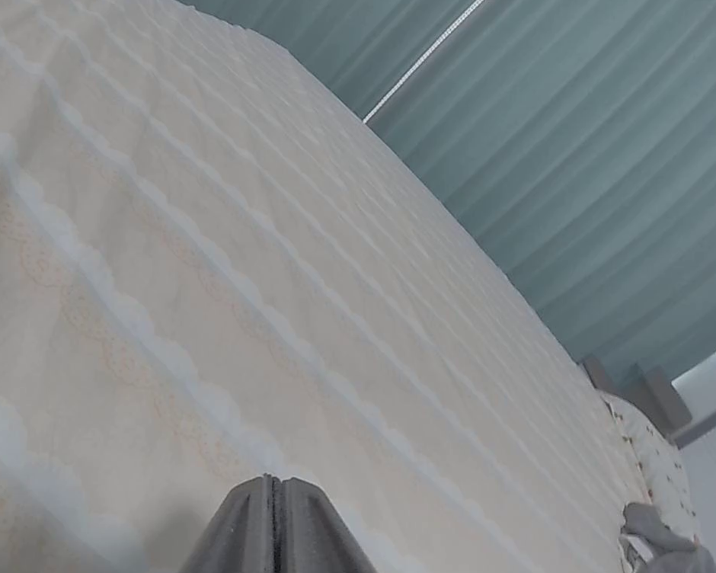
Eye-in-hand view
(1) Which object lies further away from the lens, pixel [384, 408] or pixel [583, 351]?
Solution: pixel [583, 351]
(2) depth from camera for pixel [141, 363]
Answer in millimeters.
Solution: 149 mm
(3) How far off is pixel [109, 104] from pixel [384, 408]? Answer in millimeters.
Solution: 302 mm
